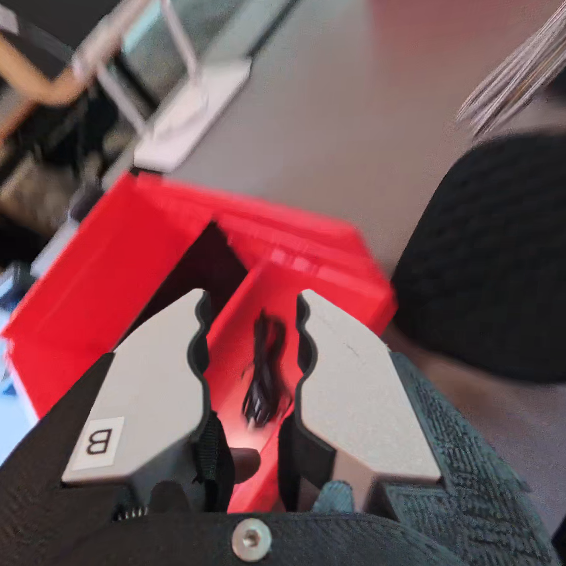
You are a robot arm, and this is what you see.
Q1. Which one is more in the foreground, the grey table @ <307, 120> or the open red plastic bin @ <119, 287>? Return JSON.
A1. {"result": "open red plastic bin"}

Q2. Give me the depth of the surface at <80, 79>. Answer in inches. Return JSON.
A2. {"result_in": 17.3}

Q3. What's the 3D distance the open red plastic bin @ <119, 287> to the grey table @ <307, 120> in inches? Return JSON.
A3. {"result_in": 12.0}

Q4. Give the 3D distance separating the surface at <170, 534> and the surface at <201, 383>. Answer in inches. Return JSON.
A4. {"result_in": 1.5}

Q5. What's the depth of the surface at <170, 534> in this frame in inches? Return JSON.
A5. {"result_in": 1.7}

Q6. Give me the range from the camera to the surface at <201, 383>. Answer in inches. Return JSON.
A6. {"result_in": 3.1}

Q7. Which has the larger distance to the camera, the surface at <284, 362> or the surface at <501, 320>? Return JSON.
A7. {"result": "surface at <284, 362>"}

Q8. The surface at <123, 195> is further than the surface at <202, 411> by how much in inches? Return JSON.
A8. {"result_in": 10.6}

